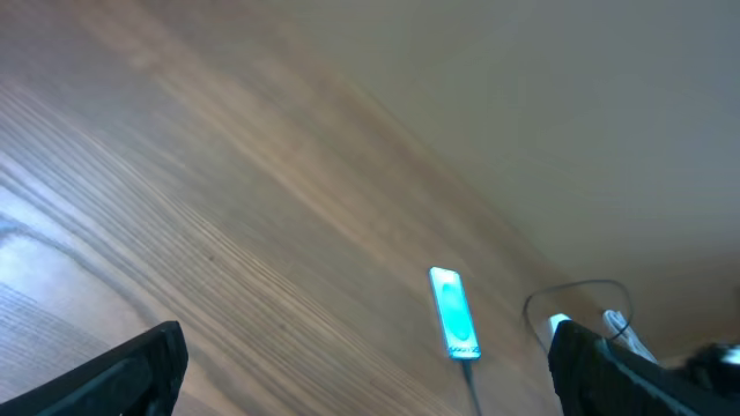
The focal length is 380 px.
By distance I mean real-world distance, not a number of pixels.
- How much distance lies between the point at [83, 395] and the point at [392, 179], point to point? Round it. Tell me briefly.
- Roughly 25 in.
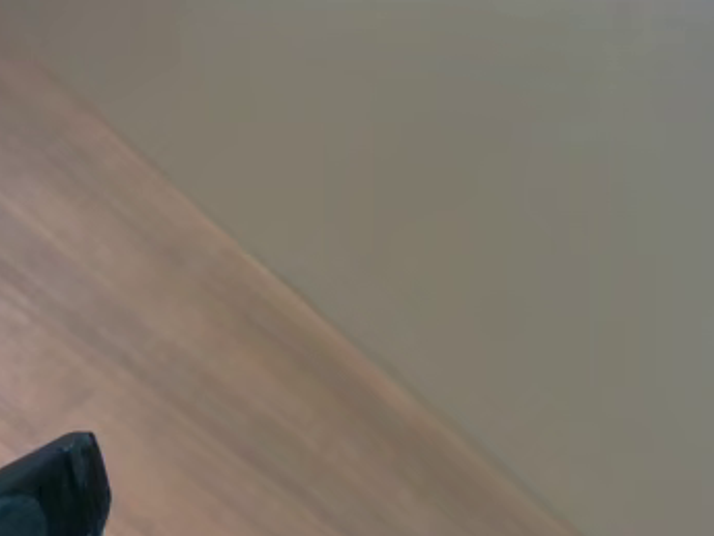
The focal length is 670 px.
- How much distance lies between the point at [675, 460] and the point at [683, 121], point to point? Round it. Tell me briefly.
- Roughly 13 in.
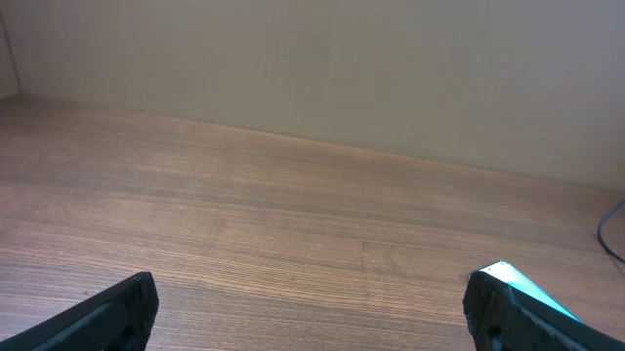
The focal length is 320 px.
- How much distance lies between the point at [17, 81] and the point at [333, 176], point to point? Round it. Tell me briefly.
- Roughly 24 in.
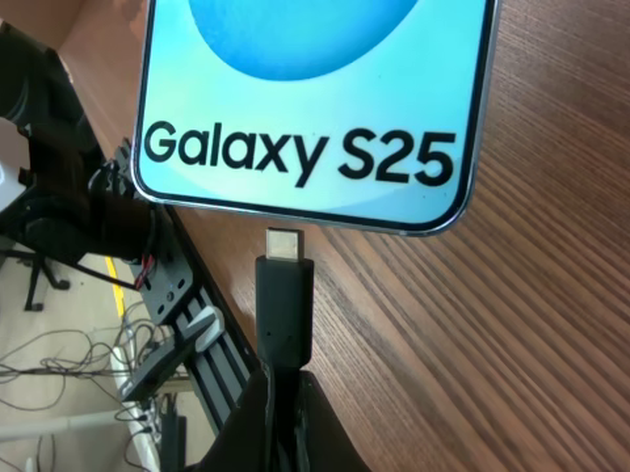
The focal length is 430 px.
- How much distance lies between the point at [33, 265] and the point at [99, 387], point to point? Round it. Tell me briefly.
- Roughly 37 in.
